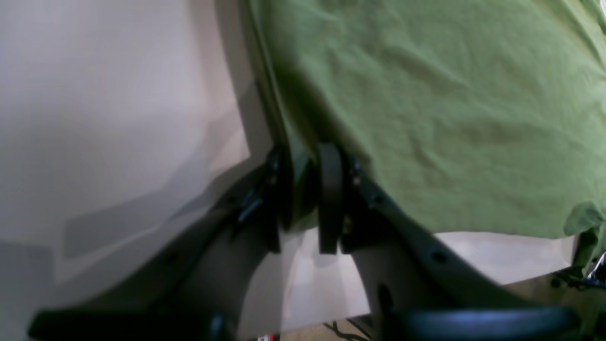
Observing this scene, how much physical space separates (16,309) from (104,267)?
0.027 meters

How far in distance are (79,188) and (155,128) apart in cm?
3.1

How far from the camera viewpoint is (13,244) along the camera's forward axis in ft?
0.263

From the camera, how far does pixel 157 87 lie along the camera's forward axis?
0.093 meters

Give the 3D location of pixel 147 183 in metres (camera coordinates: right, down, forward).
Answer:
(-0.059, 0.004, 0.094)

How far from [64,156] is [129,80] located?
3.3cm

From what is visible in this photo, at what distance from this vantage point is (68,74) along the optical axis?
0.081m

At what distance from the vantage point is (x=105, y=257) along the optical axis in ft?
0.296

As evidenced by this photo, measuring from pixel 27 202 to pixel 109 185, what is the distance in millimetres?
23

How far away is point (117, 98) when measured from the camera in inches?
3.46

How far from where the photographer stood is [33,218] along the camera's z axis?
82 mm

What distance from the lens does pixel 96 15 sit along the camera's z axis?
0.274 ft

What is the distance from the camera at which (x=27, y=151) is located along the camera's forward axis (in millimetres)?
79

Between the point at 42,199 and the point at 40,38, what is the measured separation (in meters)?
0.051

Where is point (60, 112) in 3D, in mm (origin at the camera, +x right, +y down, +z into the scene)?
(-80, -20, 81)

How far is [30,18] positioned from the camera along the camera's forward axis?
0.077 metres

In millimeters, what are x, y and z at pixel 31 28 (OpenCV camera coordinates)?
(-85, -45, 77)

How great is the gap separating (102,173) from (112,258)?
31 mm
